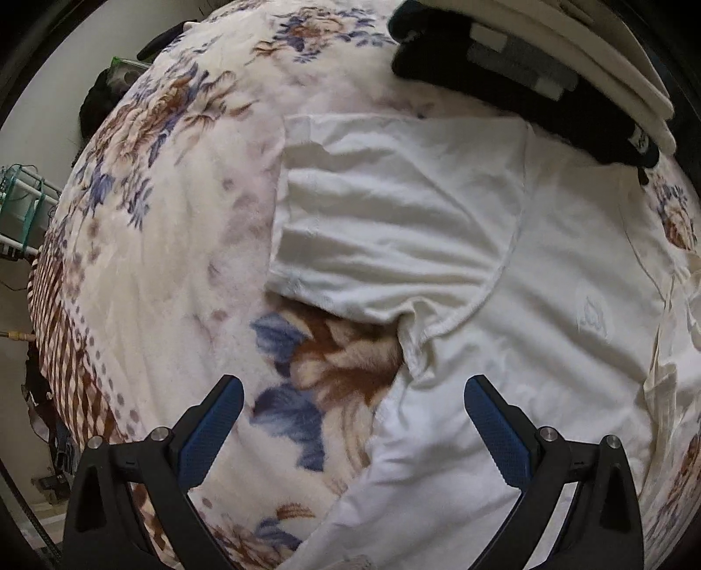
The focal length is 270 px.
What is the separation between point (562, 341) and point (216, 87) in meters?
0.52

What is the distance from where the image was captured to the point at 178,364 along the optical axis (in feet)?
0.68

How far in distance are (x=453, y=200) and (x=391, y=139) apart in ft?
0.29

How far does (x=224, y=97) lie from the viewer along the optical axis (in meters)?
0.26

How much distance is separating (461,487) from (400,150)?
298 mm

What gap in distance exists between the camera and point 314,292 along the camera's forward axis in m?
0.21

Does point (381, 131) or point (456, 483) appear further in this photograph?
point (381, 131)

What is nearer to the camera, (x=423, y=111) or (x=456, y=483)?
(x=456, y=483)

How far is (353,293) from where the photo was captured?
20.3 centimetres

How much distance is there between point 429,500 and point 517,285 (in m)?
0.19

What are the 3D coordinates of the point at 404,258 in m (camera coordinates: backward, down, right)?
(-0.204, -0.028, 0.036)

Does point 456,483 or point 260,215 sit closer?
point 456,483

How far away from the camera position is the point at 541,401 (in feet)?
0.55

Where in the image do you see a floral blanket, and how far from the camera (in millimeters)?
(167,228), 230 millimeters

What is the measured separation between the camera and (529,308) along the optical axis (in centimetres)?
18.4

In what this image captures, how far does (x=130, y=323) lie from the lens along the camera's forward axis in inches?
8.51

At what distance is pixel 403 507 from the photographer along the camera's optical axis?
16.4 cm

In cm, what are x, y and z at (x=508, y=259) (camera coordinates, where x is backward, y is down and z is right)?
(-19.5, -2.9, 12.3)

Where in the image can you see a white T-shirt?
[548,272]

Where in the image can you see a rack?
(22, 211)
